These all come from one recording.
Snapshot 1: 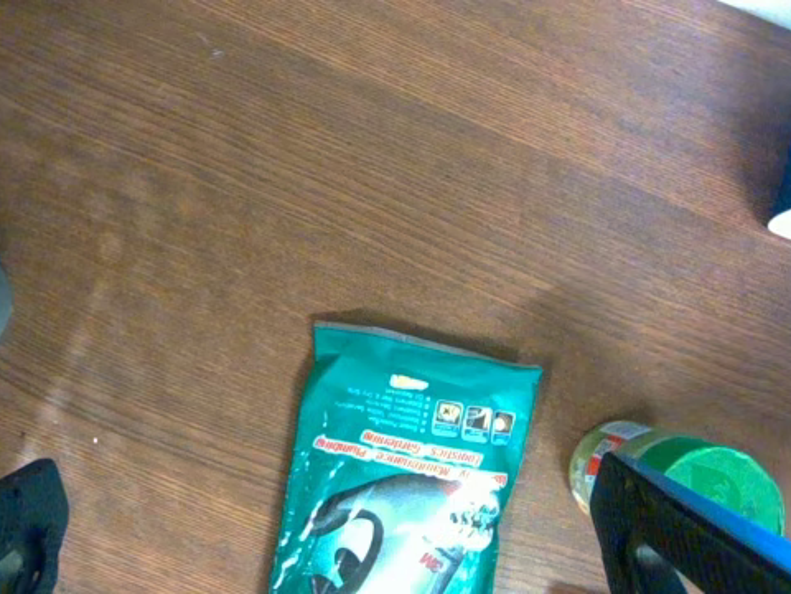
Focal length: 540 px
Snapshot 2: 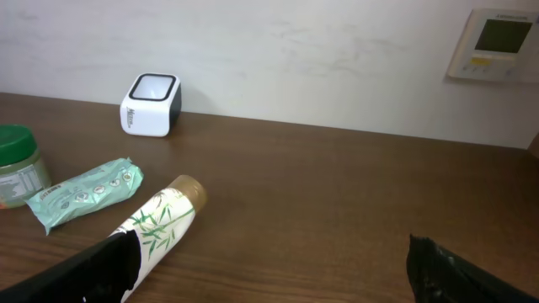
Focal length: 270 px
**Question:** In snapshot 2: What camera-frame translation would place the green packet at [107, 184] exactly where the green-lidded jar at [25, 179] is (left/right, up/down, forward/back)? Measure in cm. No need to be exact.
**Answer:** 9 centimeters to the left, then 1 centimeter up, then 1 centimeter back

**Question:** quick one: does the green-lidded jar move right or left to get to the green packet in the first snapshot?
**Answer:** left

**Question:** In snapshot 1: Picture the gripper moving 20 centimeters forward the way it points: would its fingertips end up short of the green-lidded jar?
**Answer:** no

